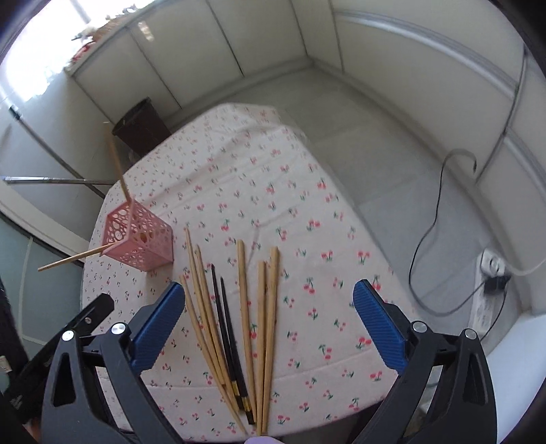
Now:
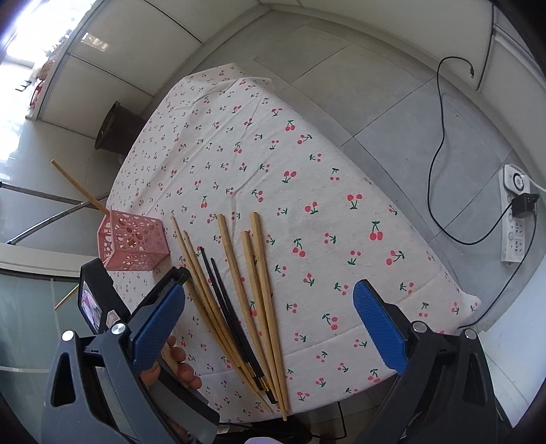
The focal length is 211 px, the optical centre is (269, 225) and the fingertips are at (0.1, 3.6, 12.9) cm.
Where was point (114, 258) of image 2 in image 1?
[122, 246]
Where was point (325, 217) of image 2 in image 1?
[337, 265]
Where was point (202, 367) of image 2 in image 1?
[177, 379]
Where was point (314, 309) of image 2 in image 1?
[312, 340]
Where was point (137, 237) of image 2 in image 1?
[149, 234]
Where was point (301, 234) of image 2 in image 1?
[314, 275]
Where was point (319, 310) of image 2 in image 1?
[317, 341]
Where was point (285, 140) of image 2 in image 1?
[315, 194]
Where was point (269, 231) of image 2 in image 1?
[285, 266]
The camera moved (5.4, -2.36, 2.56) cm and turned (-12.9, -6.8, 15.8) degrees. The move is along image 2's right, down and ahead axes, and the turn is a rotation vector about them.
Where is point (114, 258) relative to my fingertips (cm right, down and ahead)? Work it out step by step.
Match in image 1: (122, 246)
Lens distortion: too large to triangulate
Estimated depth ≈ 22.9 cm
Right of the camera ≈ -21.2 cm
Down from the camera ≈ 4.4 cm
Offset = (right, down, depth) - fingertips = (-21.2, 4.4, 22.9) - (0.1, 3.6, 12.9) = (-21.3, 0.8, 10.0) cm
Is that point where the fingertips would close? no
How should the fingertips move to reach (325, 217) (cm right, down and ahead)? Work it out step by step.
Match in image 1: (337, 265)
Lens distortion: too large to triangulate
Estimated depth ≈ 19.6 cm
Right of the camera ≈ 5.4 cm
Down from the camera ≈ -0.8 cm
Offset = (right, down, depth) - fingertips = (5.4, -0.8, 19.6) - (0.1, 3.6, 12.9) = (5.3, -4.4, 6.7) cm
Is that point where the fingertips would close? no
